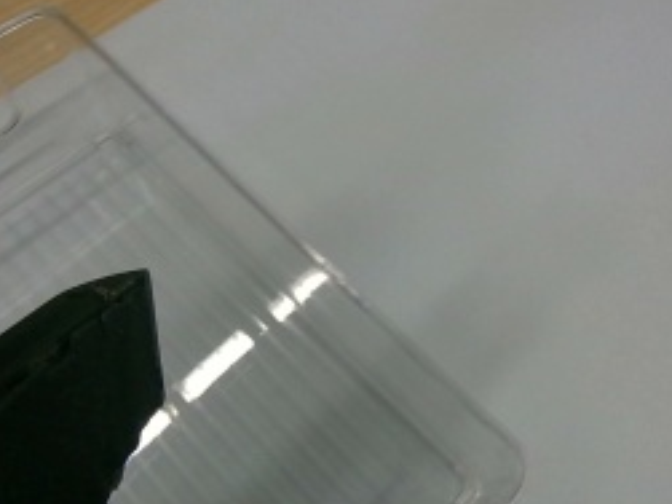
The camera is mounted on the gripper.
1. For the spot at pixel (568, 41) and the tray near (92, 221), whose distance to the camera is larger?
the spot at pixel (568, 41)
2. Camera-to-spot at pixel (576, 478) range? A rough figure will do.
around 229 mm
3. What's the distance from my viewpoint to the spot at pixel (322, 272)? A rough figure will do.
around 274 mm
